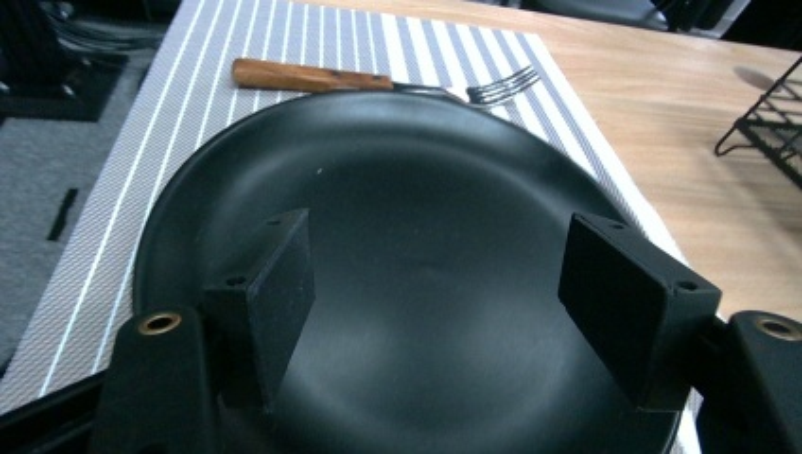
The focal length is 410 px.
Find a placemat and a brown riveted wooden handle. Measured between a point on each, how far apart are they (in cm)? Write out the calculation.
Placemat: at (432, 52), depth ≈ 32.8 cm
Brown riveted wooden handle: at (258, 72), depth ≈ 24.8 cm
Difference across the image ≈ 12.1 cm
Depth difference = 32.8 − 24.8 = 8.0 cm
Total distance = √(difference across the image² + depth difference²) = √(12.1² + 8.0²) = 14.5 cm
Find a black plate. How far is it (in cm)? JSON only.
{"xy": [447, 364], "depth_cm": 16.1}
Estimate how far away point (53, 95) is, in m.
1.041
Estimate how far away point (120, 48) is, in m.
1.159
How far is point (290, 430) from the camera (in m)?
0.129
